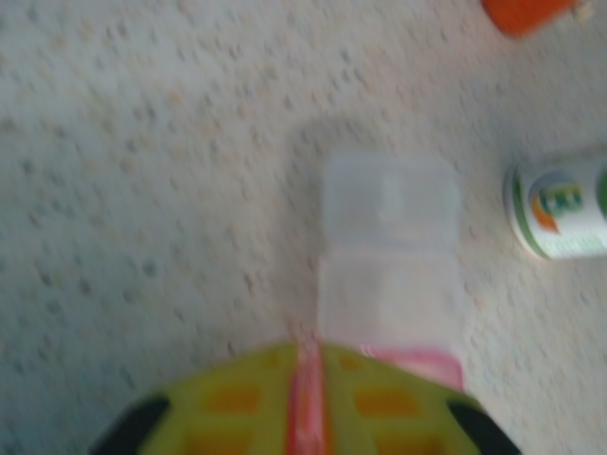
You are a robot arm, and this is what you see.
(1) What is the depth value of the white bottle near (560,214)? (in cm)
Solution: 16.6
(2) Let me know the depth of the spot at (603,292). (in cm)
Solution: 22.5
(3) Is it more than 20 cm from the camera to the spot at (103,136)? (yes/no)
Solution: no
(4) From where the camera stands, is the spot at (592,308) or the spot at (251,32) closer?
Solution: spot at (251,32)
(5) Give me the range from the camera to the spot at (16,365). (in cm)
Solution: 8.0
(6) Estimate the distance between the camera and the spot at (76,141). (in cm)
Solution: 9.4
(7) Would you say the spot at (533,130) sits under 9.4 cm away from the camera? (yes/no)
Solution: no
